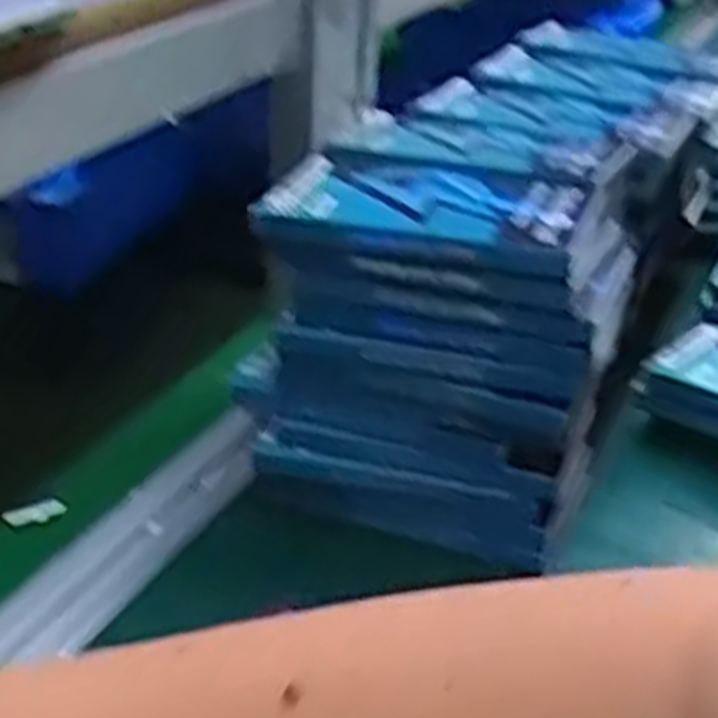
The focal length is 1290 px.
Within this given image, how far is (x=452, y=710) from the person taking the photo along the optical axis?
0.949ft

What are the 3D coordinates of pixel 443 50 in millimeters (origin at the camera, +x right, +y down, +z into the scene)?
(86, -312, 1310)

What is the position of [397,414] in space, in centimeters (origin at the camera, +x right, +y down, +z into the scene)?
(1.7, 2.5, 56.4)

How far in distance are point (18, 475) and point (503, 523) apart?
0.439m

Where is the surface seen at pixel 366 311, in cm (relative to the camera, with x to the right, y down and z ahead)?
(0.3, -2.0, 54.2)

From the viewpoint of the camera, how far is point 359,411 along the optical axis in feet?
1.866

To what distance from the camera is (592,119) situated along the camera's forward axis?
667 millimetres

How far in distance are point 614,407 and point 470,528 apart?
0.150 m

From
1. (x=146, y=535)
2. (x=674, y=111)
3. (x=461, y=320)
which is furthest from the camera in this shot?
(x=674, y=111)

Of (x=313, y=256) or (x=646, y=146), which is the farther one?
(x=646, y=146)

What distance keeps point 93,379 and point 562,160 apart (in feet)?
1.349

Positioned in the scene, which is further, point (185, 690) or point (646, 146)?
point (646, 146)

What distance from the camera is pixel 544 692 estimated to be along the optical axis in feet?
0.940

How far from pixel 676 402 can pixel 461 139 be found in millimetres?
181

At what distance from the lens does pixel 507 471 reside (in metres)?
0.558

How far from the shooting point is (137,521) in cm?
60.3

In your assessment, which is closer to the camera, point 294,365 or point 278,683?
point 278,683

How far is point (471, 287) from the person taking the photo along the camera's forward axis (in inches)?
20.34

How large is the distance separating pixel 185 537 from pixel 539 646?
1.102 ft

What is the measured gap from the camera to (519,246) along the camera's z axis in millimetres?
503

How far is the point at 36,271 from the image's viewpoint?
2.665 feet

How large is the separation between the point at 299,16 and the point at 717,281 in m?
0.326

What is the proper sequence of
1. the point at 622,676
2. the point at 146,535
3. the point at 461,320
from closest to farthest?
the point at 622,676 < the point at 461,320 < the point at 146,535
